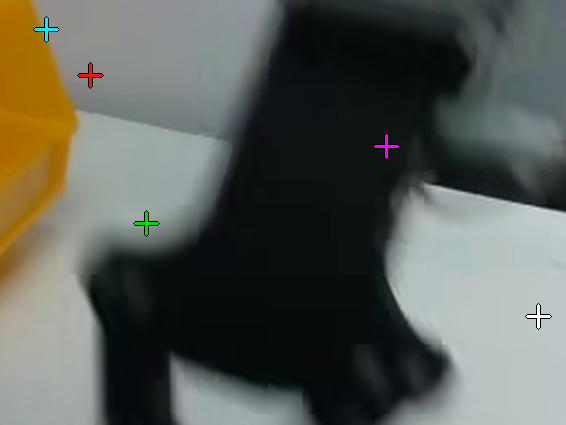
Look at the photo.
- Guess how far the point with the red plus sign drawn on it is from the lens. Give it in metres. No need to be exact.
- Approx. 0.91 meters
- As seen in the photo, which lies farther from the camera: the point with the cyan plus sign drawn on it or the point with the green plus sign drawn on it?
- The point with the cyan plus sign drawn on it
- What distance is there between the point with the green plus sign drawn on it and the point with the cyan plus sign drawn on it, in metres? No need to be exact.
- Approx. 0.25 meters
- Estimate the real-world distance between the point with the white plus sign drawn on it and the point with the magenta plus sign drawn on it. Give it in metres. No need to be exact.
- Approx. 0.39 meters
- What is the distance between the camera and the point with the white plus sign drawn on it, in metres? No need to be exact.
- Approx. 0.68 meters
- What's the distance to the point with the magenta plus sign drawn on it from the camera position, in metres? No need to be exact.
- Approx. 0.31 meters
